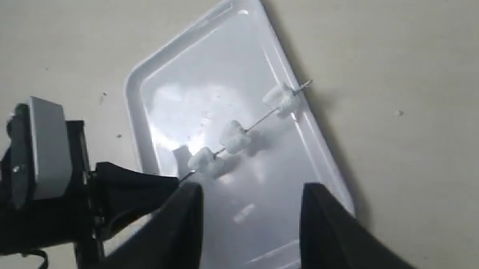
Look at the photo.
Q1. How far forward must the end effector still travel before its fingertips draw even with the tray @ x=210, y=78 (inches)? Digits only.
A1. 11.4

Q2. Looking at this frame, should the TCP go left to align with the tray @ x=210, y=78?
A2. Yes.

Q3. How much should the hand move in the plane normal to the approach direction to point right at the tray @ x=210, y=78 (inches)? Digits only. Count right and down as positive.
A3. [-1.6, 1.7]

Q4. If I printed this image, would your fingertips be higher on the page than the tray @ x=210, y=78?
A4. No.

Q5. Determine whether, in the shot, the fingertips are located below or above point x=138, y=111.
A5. Below.

